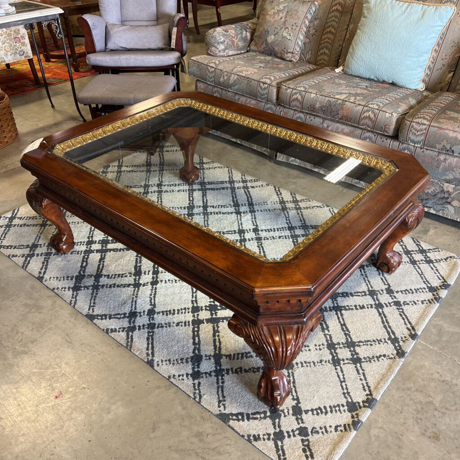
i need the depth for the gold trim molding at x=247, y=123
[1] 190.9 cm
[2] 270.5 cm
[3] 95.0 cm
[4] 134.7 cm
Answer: 2
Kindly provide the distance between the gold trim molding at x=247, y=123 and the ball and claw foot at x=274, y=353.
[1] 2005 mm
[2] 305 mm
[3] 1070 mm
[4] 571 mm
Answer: 3
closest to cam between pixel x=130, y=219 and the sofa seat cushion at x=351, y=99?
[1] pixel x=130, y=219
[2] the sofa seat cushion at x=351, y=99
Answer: 1
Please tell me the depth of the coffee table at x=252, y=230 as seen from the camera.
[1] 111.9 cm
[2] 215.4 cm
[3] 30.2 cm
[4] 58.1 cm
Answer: 2
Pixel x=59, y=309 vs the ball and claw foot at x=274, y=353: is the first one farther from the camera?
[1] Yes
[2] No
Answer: 1
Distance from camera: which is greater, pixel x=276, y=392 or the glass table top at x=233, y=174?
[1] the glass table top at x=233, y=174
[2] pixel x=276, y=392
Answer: 1
